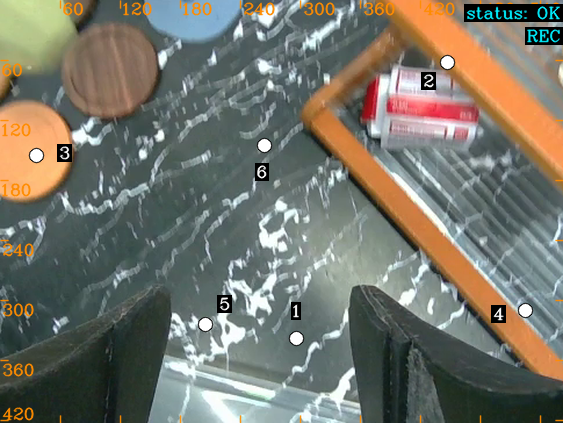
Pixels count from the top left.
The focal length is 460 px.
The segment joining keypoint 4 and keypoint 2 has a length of 23 cm.
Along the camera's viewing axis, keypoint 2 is 23 cm out.
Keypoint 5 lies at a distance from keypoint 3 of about 21 cm.
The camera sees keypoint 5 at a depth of 37 cm.
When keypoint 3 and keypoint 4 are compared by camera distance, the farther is keypoint 3.
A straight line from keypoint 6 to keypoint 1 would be 16 cm long.
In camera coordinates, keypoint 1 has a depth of 37 cm.
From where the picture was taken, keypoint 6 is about 40 cm away.
